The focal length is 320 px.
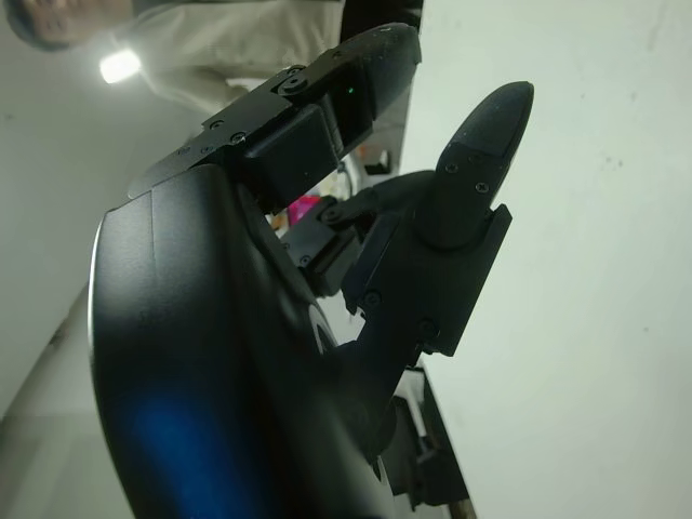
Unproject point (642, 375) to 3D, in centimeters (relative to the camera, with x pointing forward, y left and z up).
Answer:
(20.7, -20.1, -8.2)

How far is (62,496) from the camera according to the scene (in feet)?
6.84

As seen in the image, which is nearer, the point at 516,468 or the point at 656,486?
the point at 656,486

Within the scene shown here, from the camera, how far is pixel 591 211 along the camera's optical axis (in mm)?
236

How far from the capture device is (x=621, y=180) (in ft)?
0.69

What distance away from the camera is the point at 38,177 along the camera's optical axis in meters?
2.28

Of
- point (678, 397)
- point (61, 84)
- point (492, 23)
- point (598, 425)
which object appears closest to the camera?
point (678, 397)

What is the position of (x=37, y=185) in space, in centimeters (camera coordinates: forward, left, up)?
(228.1, 216.7, 47.3)

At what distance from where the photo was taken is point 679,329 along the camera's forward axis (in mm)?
181

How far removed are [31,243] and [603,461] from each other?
3.25m

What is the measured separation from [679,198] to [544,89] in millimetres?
143

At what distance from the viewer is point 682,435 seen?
18.0 cm

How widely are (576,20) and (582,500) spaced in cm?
38.5

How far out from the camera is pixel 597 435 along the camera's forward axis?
250mm

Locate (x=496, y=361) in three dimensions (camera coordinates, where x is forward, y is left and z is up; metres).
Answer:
(0.397, -0.197, -0.137)

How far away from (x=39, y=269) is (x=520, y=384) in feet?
10.60

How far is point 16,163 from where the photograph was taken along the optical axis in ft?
7.06

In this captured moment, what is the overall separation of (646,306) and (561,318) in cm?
8.2

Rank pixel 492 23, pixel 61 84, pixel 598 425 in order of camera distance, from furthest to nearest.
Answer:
1. pixel 61 84
2. pixel 492 23
3. pixel 598 425

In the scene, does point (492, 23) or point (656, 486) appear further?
point (492, 23)

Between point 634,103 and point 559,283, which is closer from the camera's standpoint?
point 634,103

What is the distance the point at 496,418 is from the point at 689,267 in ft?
1.04

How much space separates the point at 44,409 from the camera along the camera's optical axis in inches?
94.53
